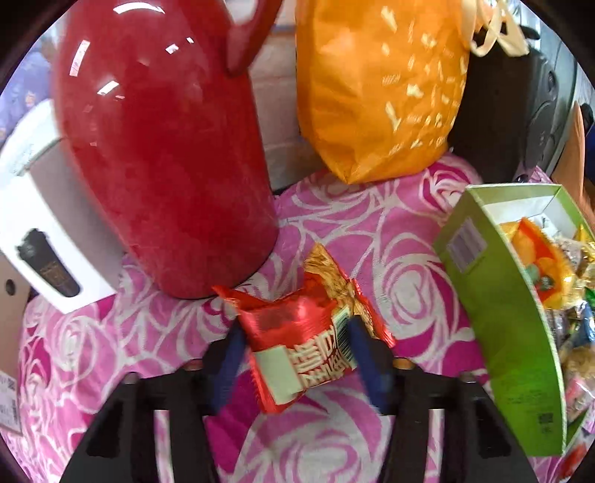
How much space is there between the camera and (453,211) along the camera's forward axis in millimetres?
138

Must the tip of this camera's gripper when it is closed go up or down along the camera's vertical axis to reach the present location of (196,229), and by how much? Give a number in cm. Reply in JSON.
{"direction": "up", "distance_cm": 5.5}

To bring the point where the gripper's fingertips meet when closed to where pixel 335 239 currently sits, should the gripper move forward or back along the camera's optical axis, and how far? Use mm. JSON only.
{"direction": "forward", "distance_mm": 51}

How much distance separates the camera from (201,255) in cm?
14.6

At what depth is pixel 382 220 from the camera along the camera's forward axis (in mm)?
189

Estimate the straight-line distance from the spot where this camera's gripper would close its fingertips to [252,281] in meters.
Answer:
0.055

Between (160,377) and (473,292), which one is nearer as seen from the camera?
(160,377)

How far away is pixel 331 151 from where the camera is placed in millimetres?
149

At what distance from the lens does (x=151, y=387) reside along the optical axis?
0.062 meters

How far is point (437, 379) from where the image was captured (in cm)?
6.5

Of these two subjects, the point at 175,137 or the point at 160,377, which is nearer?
the point at 160,377

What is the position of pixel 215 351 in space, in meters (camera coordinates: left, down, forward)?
(0.034, 0.037, 0.084)

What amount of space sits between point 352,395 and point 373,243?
0.378ft

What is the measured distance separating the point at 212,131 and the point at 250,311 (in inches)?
3.76

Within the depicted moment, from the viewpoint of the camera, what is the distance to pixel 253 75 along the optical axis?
161 millimetres

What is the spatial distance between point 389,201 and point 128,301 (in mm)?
255

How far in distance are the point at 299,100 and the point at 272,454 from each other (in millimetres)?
235

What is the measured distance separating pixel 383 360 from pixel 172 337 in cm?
13.7

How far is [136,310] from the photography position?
151 millimetres

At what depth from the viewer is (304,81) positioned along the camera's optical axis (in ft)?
0.377

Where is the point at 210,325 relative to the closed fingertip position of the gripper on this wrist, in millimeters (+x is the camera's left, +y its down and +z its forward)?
(60, 10, 14)

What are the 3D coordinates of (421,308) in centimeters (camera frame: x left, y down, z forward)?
(-8.8, 3.4, 14.7)

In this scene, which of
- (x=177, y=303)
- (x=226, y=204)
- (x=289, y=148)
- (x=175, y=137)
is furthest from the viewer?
(x=289, y=148)

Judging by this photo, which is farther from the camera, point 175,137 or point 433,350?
point 433,350

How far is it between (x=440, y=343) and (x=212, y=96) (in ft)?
0.676

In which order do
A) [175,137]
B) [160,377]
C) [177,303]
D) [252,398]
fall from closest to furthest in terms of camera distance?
1. [160,377]
2. [175,137]
3. [252,398]
4. [177,303]

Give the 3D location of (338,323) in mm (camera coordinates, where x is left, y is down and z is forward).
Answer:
(-19, 30, 107)
